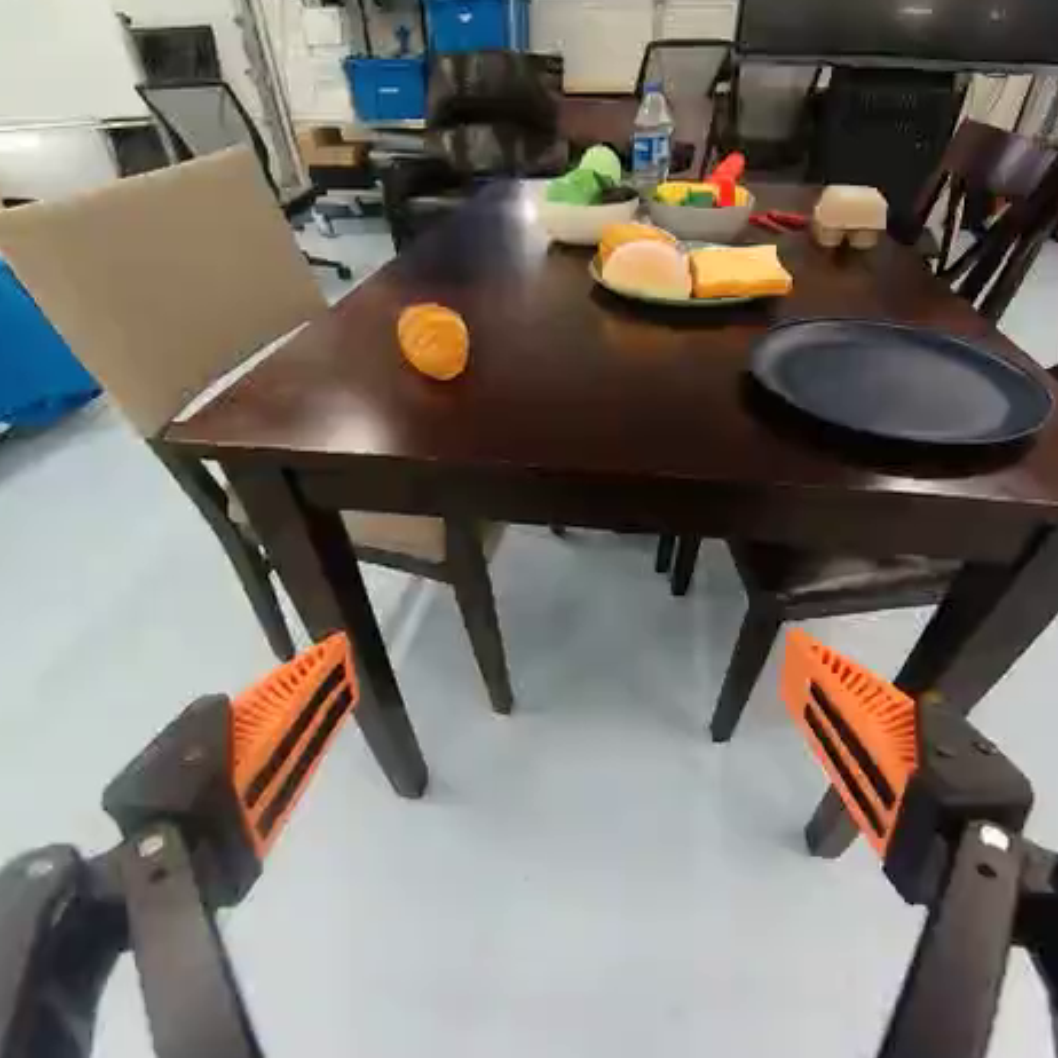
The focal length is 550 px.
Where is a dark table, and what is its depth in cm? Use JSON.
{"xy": [573, 424], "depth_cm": 45.8}
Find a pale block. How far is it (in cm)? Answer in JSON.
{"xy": [850, 216], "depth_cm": 83.3}
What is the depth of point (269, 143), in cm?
380.4
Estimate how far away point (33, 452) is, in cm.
176.4
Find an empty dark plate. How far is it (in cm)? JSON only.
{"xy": [901, 383], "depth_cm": 50.6}
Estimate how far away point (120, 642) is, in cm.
118.5
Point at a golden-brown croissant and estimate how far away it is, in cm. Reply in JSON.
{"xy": [433, 342], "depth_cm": 51.4}
